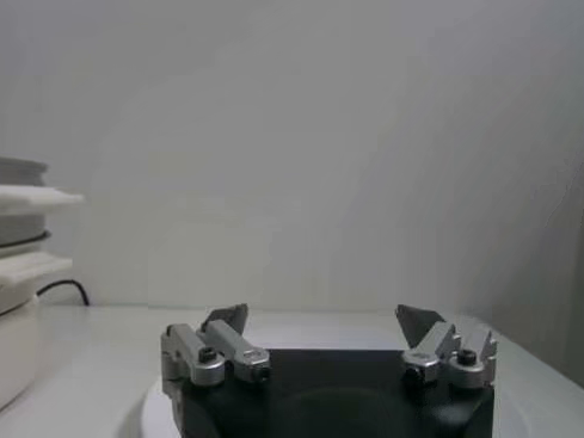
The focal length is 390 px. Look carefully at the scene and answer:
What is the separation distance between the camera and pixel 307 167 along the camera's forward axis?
65.3 centimetres

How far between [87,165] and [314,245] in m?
0.396

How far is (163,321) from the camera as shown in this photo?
0.590 meters

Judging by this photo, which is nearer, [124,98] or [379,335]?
[379,335]

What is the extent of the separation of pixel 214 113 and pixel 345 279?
1.159 feet

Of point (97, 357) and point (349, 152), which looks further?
point (349, 152)

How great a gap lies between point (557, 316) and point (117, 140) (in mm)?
825

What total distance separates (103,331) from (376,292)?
42.8 cm

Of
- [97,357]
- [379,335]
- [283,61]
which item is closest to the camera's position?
[97,357]

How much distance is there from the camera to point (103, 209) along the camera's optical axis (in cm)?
65.3

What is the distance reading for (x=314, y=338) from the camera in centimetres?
54.2

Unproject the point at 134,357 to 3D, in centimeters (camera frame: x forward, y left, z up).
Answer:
(46.7, 18.6, -16.4)

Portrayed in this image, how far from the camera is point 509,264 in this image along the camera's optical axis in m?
0.676

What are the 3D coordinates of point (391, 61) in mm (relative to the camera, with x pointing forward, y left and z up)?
(643, -165, 262)

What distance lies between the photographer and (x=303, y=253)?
0.664 metres

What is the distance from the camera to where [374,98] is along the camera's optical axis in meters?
0.647

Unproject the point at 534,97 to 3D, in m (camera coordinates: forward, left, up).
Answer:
(0.654, -0.417, 0.209)

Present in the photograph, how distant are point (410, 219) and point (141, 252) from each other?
457 millimetres

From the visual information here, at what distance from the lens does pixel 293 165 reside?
65.2 centimetres

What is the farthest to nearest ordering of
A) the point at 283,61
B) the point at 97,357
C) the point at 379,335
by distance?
the point at 283,61, the point at 379,335, the point at 97,357

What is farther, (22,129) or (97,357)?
(22,129)

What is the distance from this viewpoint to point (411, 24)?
639 mm

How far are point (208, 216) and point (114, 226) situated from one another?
0.156m
